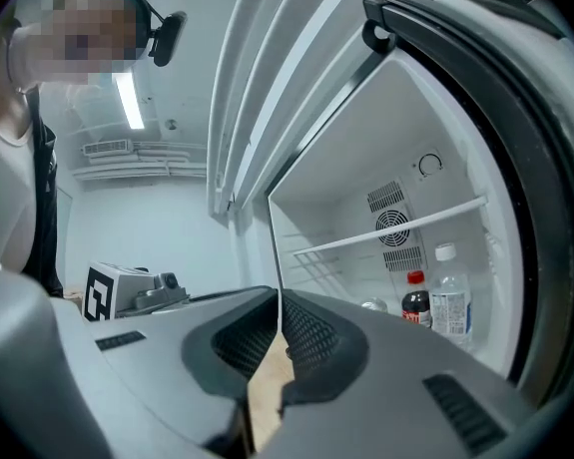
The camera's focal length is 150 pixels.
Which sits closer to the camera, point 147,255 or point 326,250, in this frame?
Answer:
point 326,250
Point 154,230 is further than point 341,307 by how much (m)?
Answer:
1.8
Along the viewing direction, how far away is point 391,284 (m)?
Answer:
0.3
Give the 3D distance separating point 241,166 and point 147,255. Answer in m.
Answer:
2.0
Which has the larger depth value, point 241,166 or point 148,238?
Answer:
point 148,238
